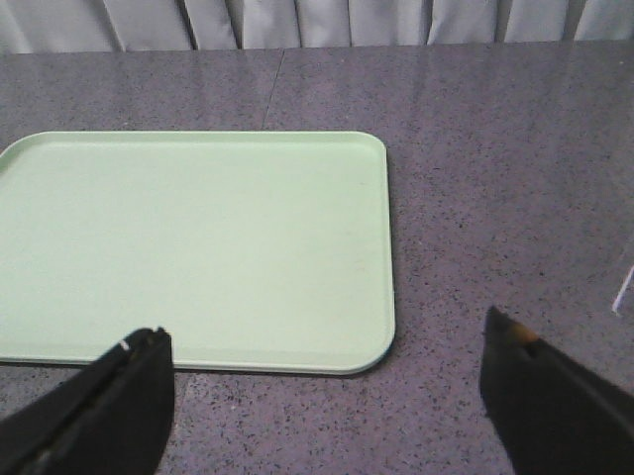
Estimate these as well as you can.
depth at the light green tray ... 38.1 centimeters
